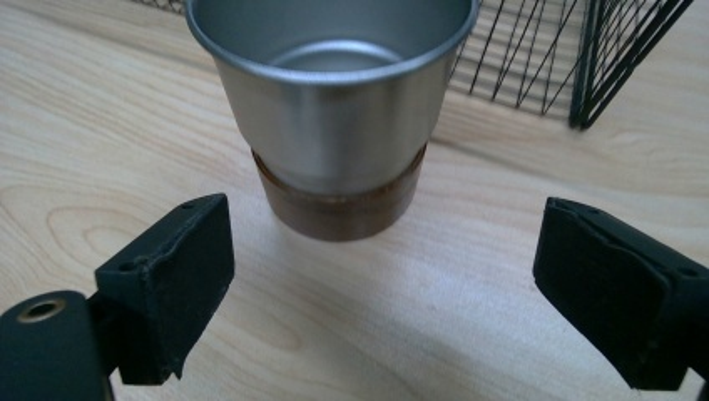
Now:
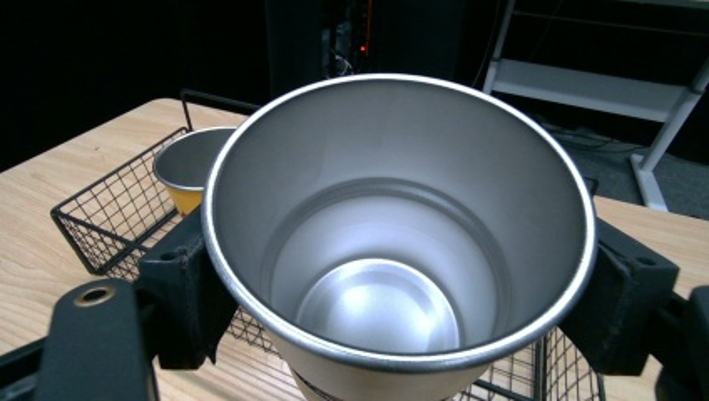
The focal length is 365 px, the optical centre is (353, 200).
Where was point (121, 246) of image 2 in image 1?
out of view
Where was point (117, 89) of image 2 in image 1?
out of view
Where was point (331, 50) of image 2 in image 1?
out of view
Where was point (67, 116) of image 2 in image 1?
out of view
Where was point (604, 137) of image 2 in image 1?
out of view
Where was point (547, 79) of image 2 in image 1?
out of view
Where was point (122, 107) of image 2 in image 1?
out of view
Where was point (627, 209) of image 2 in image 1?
out of view
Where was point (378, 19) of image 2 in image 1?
out of view
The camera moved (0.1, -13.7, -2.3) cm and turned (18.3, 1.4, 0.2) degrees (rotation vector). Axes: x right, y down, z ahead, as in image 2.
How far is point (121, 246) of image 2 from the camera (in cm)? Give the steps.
Same point in image 1: out of view, so can't triangulate
Estimated depth ≈ 34.5 cm
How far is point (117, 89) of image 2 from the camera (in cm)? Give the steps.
Same point in image 1: out of view, so can't triangulate
Estimated depth ≈ 117.5 cm
